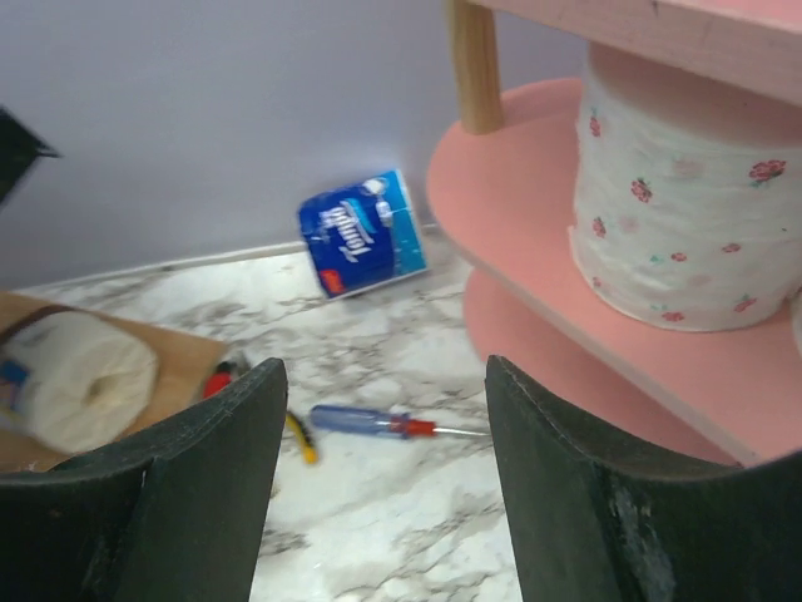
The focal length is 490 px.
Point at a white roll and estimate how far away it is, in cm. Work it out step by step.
Position in the image: (79, 376)
Edge pixels: (43, 443), (101, 321)
Size in the image = sqrt((101 - 43)^2 + (443 - 321)^2) = 135 px
Real size: about 11.8 cm
Depth = focal length * real size / size in the image = 490 * 11.8 / 135 = 42.8 cm
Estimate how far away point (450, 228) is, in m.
0.31
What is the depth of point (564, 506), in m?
0.07
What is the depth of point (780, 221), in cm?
16.8
